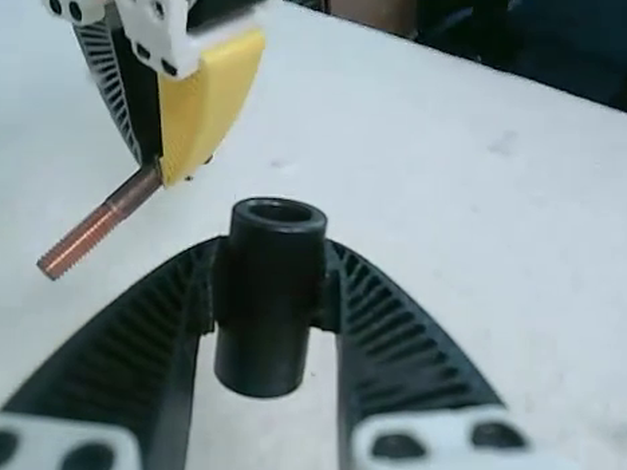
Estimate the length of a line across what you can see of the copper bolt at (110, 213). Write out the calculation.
Actual size ≈ 5.0 cm
Edges: (45, 272), (157, 171)
Apparent size = √((157 - 45)² + (272 - 171)²) = 151 px
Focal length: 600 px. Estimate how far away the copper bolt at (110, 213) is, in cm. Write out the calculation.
Depth = focal length · actual size / apparent size = 600 · 5.0 / 151 = 19.9 cm
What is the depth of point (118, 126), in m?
0.210
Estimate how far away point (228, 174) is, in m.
0.339
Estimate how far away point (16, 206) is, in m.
0.316
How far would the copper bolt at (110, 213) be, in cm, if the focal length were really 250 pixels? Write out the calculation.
Depth = focal length · actual size / apparent size = 250 · 5.0 / 151 = 8.3 cm
